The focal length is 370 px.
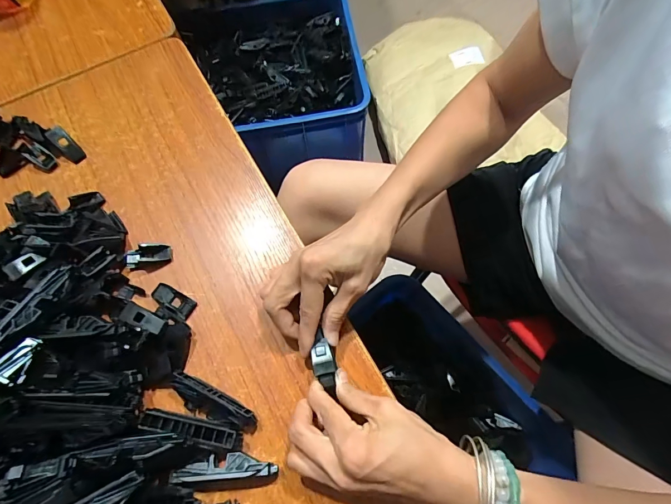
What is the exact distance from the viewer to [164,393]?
1.017 ft

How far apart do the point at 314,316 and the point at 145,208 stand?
218mm

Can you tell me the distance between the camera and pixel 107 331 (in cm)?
28.1

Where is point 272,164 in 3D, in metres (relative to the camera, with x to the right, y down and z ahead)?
(-0.149, -0.207, 0.864)

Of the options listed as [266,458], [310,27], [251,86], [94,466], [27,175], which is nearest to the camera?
[94,466]

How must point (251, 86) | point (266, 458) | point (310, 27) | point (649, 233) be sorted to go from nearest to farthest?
1. point (649, 233)
2. point (266, 458)
3. point (251, 86)
4. point (310, 27)

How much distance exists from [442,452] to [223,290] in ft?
0.731

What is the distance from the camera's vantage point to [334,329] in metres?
0.299

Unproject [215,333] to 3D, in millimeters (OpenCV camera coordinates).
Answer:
(-106, 72, 325)

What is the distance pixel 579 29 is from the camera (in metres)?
0.239

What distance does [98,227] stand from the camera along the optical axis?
348mm

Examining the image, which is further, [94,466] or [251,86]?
[251,86]

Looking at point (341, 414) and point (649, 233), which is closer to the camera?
point (649, 233)

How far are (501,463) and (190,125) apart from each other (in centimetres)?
42.5

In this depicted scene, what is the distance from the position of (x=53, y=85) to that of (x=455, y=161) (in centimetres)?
46.9

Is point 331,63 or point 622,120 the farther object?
point 331,63

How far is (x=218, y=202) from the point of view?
37.4 cm

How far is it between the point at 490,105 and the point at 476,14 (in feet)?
3.950

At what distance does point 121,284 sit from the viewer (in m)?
0.342

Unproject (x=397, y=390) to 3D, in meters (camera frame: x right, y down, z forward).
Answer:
(0.111, 0.251, 0.662)

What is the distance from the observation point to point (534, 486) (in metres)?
0.240

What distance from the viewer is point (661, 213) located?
19.4cm

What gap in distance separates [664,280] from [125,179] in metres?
0.459
